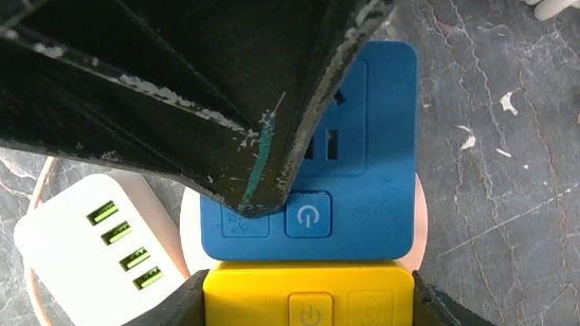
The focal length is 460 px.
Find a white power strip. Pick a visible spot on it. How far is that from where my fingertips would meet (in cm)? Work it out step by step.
Where the fingertips would meet: at (312, 279), depth ≈ 15.0 cm
White power strip: at (96, 239), depth ≈ 18.0 cm
Ahead = object depth - fingertip depth = 18.0 - 15.0 = 3.0 cm
Right of the fingertips ≈ -8.5 cm
Down from the fingertips ≈ -1.2 cm
Total distance = √(ahead² + right² + down²) = √(3.0² + (-8.5)² + (-1.2)²) = 9.1 cm
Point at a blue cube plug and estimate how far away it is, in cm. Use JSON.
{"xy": [343, 220], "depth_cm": 12.4}
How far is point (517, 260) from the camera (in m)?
0.224
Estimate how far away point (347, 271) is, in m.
0.124
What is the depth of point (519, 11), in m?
0.204
